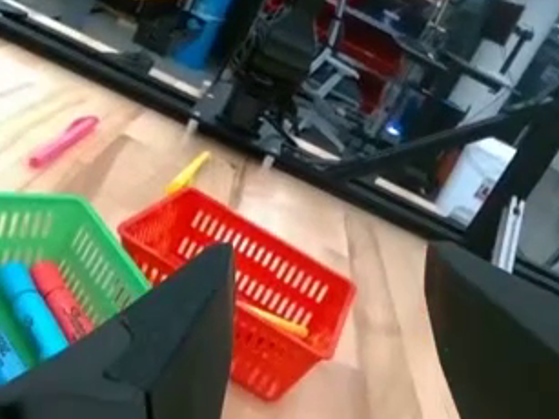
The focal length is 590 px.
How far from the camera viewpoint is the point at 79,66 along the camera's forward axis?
742 millimetres

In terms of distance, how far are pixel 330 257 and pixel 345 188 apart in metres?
0.19

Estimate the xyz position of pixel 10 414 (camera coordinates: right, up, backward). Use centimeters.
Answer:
(-1.6, -1.2, -3.6)

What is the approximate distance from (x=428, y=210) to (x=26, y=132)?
21.70 inches

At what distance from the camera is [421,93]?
13.517 feet

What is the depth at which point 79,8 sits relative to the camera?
84.29 inches

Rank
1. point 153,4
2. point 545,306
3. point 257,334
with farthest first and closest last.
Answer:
point 153,4 > point 257,334 > point 545,306

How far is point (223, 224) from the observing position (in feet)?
1.51

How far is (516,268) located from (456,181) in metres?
3.23

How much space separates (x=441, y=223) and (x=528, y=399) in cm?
79.0

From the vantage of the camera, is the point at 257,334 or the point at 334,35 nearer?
the point at 257,334

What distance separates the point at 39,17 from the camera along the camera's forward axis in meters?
0.84

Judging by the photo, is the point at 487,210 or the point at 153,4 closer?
the point at 487,210

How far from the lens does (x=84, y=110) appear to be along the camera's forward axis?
646 millimetres

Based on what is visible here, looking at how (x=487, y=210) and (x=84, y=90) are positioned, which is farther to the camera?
(x=487, y=210)

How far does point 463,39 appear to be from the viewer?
13.185 ft

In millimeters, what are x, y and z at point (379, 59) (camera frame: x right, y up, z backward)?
(753, 1134, -4374)

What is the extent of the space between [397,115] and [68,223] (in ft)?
13.66

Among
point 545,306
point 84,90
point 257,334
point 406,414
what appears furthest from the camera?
point 84,90

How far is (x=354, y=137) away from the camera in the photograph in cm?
418.7

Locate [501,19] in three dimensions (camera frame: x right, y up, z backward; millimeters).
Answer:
(1492, 1280, -3869)

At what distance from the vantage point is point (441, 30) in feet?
13.30

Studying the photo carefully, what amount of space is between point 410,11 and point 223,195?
404.6 centimetres
